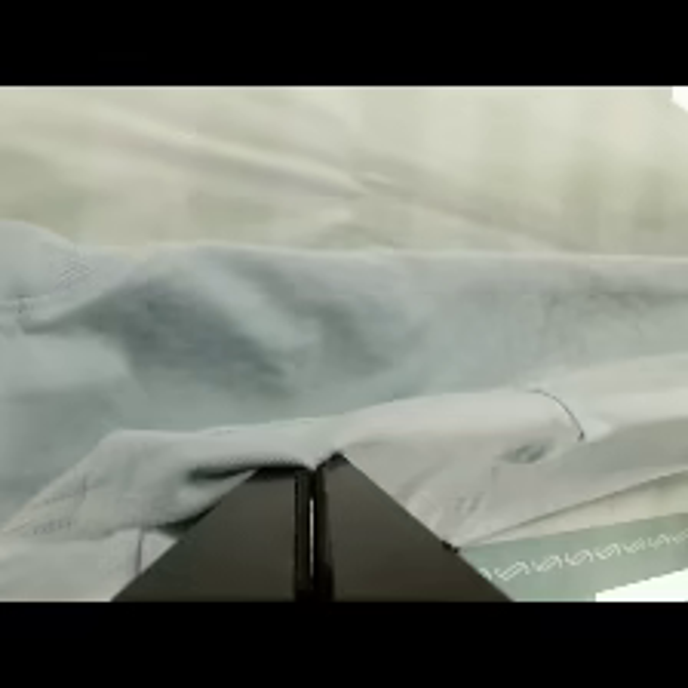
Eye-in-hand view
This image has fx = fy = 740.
From this vantage point, how far off is the spot at pixel column 262, row 195 (centimetres)?
Answer: 29.8 cm
Of the spot at pixel column 69, row 167 and the spot at pixel column 265, row 179, which has the smaller depth?
Answer: the spot at pixel column 69, row 167
Checking: how far is the spot at pixel column 483, row 155 from my camera right now (centimetres)?
Answer: 37.5 cm
Tell me the distance from the viewpoint to the spot at pixel column 26, row 115. Use centimetres.
Answer: 24.1 cm
